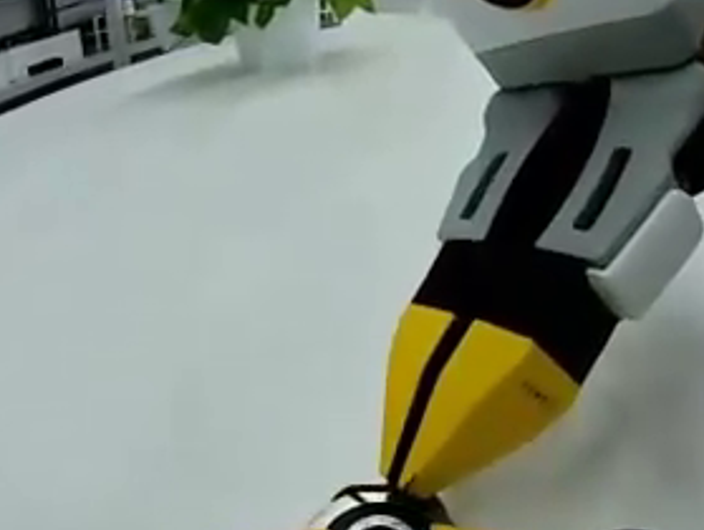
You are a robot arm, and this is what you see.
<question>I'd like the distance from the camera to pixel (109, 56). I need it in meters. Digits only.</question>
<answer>2.241</answer>
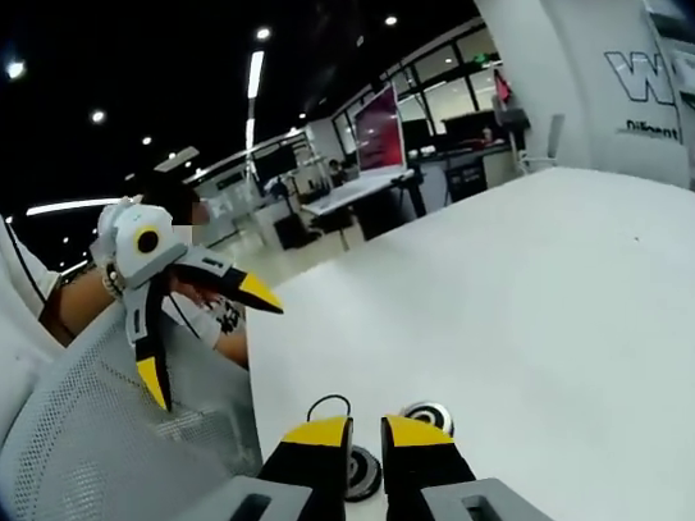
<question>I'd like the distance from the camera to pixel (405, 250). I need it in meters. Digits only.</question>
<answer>0.483</answer>
